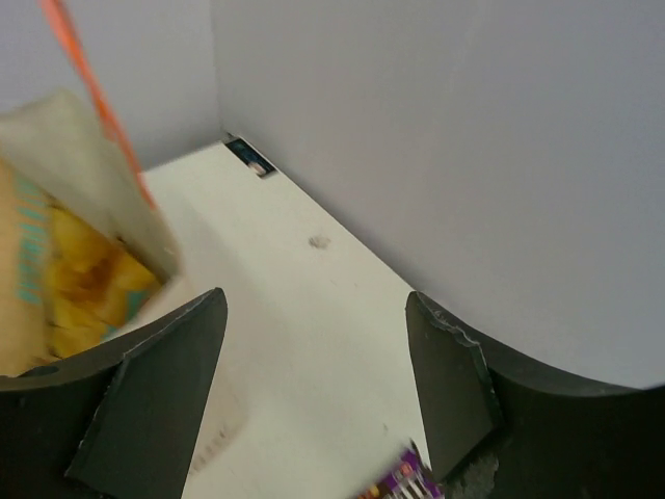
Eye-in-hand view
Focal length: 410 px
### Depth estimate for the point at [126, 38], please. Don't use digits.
fifty-three centimetres

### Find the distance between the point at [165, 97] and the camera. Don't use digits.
sixty-two centimetres

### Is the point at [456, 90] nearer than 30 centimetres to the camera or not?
no

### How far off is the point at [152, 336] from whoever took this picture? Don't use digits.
ten centimetres

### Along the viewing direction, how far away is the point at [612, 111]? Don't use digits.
thirty centimetres

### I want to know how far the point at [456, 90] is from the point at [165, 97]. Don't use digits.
forty-five centimetres

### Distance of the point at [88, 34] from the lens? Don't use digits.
forty-nine centimetres

